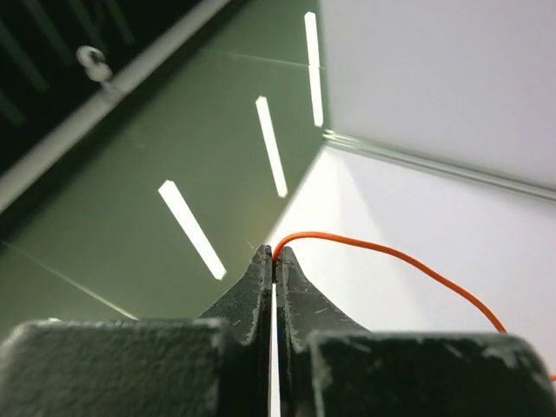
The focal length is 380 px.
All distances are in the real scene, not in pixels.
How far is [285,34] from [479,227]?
3.817 ft

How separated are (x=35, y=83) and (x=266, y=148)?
2.905 ft

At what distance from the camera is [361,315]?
2.530 ft

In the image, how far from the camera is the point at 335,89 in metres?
0.93

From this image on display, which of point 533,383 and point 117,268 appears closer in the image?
point 533,383

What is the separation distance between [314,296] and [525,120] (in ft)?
2.76

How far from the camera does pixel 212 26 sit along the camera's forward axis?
1715mm

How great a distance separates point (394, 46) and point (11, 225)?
1.22 meters

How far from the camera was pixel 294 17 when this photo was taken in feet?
5.44

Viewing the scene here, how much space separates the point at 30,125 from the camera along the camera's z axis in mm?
1321

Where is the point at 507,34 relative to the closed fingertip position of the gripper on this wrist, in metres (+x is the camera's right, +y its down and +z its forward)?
(0.398, -0.321, 0.495)

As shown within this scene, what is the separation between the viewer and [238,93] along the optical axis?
4.576ft

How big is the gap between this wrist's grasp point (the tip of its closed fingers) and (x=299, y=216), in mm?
785

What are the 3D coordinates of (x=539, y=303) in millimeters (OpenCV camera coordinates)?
(509, 185, 726)

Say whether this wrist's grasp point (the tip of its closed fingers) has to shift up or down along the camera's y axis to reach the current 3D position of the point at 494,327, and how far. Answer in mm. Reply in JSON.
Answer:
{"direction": "down", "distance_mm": 210}

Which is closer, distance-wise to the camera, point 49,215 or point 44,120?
point 49,215

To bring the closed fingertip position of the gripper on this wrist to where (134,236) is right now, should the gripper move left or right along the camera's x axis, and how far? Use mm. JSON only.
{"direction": "left", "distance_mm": 413}

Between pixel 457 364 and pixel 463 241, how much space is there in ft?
2.92

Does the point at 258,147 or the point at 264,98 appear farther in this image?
the point at 264,98

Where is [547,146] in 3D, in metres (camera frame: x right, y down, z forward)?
(0.558, -0.128, 0.770)

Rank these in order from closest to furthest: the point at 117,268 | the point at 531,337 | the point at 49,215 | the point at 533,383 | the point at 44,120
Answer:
1. the point at 533,383
2. the point at 531,337
3. the point at 117,268
4. the point at 49,215
5. the point at 44,120

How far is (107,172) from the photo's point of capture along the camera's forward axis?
1.25m

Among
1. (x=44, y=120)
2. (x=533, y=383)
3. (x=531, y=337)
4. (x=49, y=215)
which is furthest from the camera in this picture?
(x=44, y=120)

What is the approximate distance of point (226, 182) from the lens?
113.3cm

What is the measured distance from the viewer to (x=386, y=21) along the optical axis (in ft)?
2.39

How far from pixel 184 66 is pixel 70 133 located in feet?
1.72

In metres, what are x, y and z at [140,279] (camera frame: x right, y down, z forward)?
(-0.363, 0.187, 0.986)
